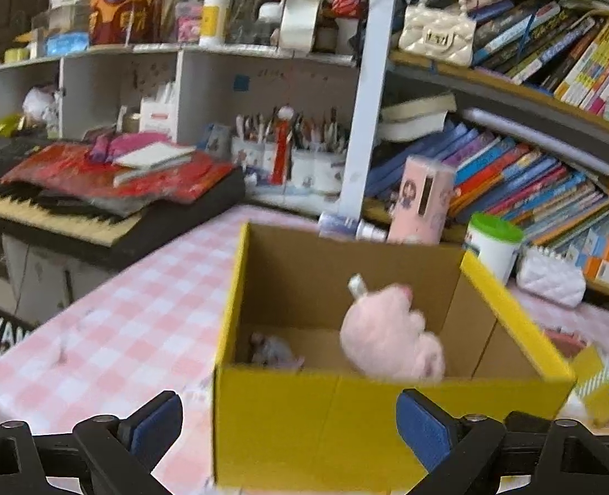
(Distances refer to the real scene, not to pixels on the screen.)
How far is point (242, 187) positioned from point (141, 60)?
0.618 m

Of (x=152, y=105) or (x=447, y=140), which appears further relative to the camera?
(x=152, y=105)

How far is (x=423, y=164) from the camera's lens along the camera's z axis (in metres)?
0.601

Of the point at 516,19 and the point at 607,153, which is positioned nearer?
the point at 516,19

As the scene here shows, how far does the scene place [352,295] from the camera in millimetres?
427

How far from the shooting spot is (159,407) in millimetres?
113

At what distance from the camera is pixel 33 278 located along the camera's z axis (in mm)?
1150

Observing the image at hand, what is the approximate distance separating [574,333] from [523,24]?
52.6cm

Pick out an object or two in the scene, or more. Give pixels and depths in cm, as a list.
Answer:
- pink plush toy [390, 335]: 35.4 cm
- small purple-grey toy [273, 350]: 34.1 cm
- keyboard [29, 202]: 65.0 cm
- yellow cardboard box [345, 430]: 22.6 cm

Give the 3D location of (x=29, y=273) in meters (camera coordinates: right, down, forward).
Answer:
(-0.905, 0.060, 1.150)

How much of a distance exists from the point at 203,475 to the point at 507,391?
0.215 metres

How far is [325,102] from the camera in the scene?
96.3 centimetres

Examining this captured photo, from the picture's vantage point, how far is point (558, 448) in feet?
0.231

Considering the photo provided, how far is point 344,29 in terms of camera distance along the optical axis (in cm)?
74.0

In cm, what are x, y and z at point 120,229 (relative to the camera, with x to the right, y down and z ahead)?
(-27.6, -3.2, 58.4)

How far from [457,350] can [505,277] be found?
0.263 m

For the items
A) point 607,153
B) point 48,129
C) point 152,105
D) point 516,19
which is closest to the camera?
point 516,19

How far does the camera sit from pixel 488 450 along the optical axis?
7.6 centimetres
